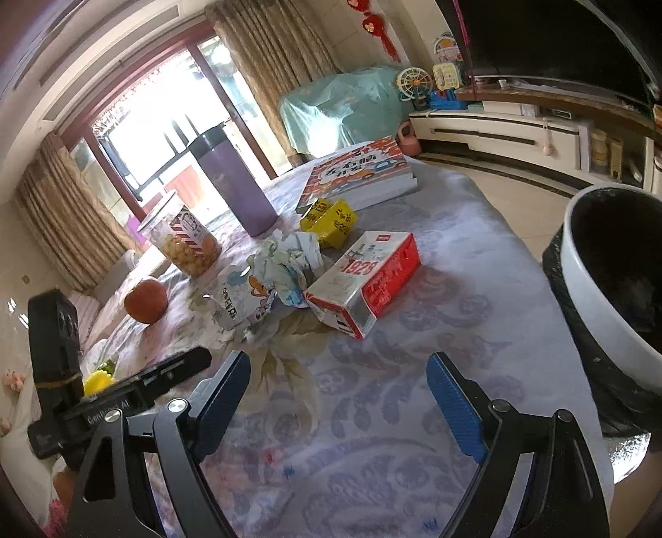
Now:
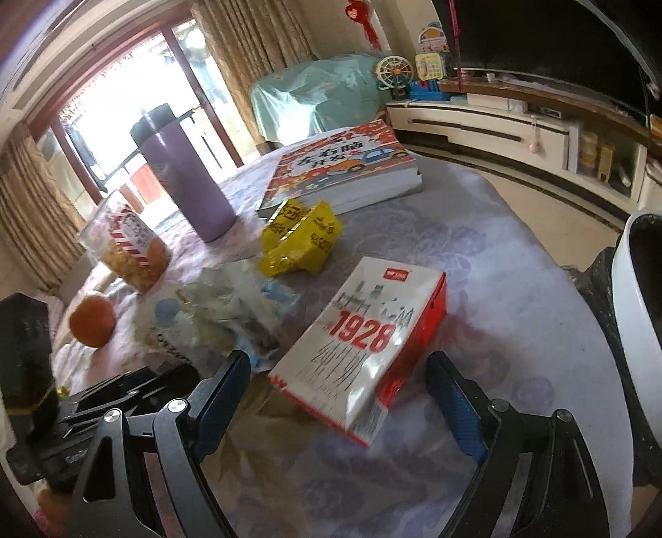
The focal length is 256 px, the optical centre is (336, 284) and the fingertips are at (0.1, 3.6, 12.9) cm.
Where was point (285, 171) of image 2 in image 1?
[316, 180]
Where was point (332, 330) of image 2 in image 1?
[343, 269]
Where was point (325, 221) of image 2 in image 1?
[344, 212]
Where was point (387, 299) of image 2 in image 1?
[376, 250]
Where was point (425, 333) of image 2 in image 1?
[402, 271]
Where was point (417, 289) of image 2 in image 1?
[394, 243]
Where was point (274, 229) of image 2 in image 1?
[308, 218]
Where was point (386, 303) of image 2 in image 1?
[375, 252]
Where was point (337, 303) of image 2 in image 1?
[347, 255]
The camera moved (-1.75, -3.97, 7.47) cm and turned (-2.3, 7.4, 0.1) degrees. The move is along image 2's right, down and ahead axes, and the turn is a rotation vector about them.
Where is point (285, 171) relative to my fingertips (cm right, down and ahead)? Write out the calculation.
In image 1: (316, 180)
Lens distortion: small
Corrected for the turn = (316, 180) rotated by (2.3, -7.4, -0.1) degrees = (281, 166)
Disparity in y = 166 - 171 = -5 px, too small to triangulate
Estimated depth ≈ 28.7 cm
Right of the camera ≈ -6.2 cm
Down from the camera ≈ -13.9 cm
Offset = (right, down, depth) - fingertips = (-6.2, -13.9, 28.7) - (0.1, 3.6, 12.9) = (-6.3, -17.5, 15.8) cm
Would closing now pinch that exact spot? no
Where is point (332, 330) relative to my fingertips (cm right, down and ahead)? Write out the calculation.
In image 1: (343, 269)
Lens distortion: small
Corrected for the turn = (343, 269) rotated by (2.3, -7.4, -0.1) degrees = (310, 259)
Disparity in y = 259 - 330 = -71 px
Pixels from centre = 259 - 284 = -25 px
Depth = (focal length · move down - pixels from centre · move ahead) / disparity = (256 · (-3.97) - (-25) · 7.47) / (-71) = (-1016.32 - (-186.75)) / (-71) = -829.57 / (-71) = 11.7 cm
Right of the camera = (x - centre x) · depth / focal length = (332 - 336) · 11.7 / 256 = -0.2 cm
Down from the camera = (y - centre y) · depth / focal length = (330 - 284) · 11.7 / 256 = 2.1 cm
Offset = (right, down, depth) - fingertips = (-0.2, 2.1, 11.7) - (0.1, 3.6, 12.9) = (-0.3, -1.5, -1.2) cm
Would closing now pinch that exact spot? maybe
